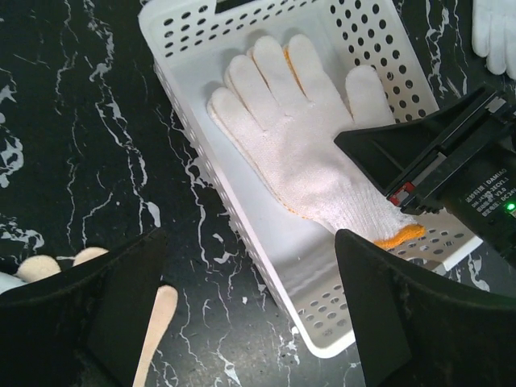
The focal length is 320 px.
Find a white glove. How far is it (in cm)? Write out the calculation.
Position in the image: (284, 122)
Edge pixels: (255, 46), (408, 238)
Apparent span = sqrt((408 - 255)**2 + (238 - 46)**2) = 246 px
Physical span ~ 22.9 cm
Distance from the camera = focal length * physical span / apparent span = 320 * 22.9 / 246 = 29.8 cm
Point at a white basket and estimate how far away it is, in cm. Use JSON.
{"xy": [194, 40], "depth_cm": 27.8}
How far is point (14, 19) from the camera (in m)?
0.27
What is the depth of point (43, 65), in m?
0.27
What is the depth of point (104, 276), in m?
0.09
